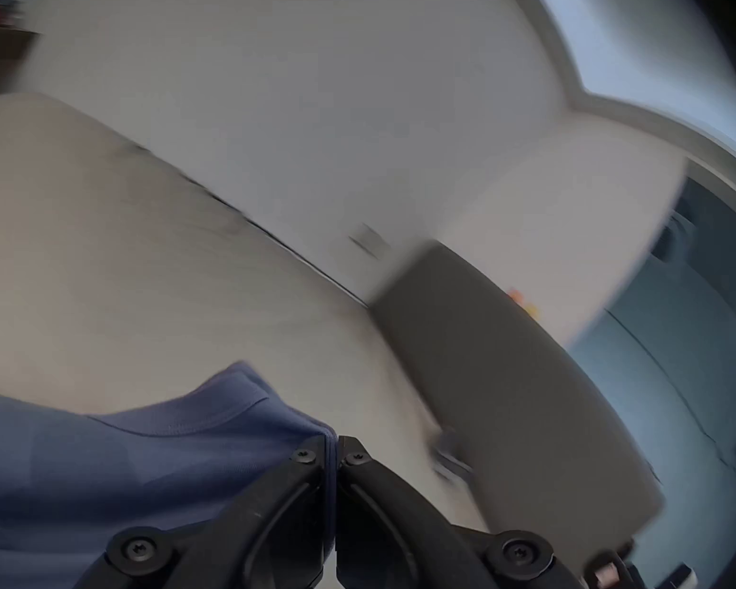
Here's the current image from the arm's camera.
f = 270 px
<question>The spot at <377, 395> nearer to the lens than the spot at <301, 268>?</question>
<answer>yes</answer>
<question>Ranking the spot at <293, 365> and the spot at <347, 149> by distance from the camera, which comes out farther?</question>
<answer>the spot at <347, 149></answer>
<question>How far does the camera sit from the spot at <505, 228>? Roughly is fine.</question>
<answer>about 118 cm</answer>
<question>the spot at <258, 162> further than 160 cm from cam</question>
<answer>no</answer>
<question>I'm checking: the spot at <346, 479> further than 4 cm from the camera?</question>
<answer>yes</answer>
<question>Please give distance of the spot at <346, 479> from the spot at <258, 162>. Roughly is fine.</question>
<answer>about 108 cm</answer>
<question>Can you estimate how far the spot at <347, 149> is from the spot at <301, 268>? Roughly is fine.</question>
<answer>about 52 cm</answer>
